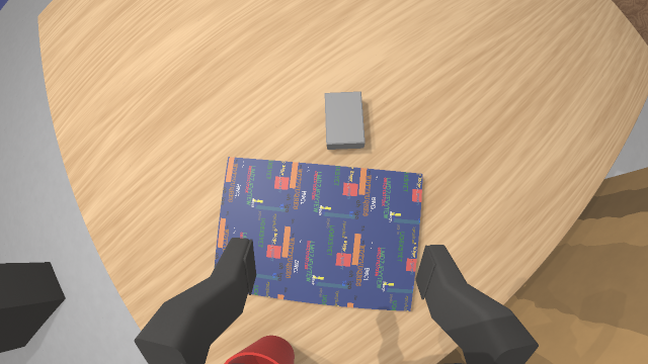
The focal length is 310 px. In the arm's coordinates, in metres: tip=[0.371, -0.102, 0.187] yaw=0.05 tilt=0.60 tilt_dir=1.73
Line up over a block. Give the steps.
Block: at (344, 120)
Spot straight below the gripper: (341, 244)
Gap right in the picture ≈ -0.001 m
Gap up in the picture ≈ 0.146 m
Picture right, in the arm's axes = (cos(yaw), sin(yaw)) = (cos(0.05), sin(0.05)) = (0.999, 0.050)
Picture up, in the arm's axes = (-sin(yaw), cos(yaw)) = (-0.050, 0.999)
Move = gap right * picture right + gap up * picture up = -0.001 * (0.999, 0.050) + 0.146 * (-0.050, 0.999) = (-0.008, 0.146) m
Target = tip + move = (0.371, -0.102) + (-0.008, 0.146) = (0.363, 0.044) m
Length of the move = sqrt((-0.008)^2 + 0.146^2) = 0.146 m
Lined up to begin with (within 0.02 m)? 0.146 >= 0.02, so no
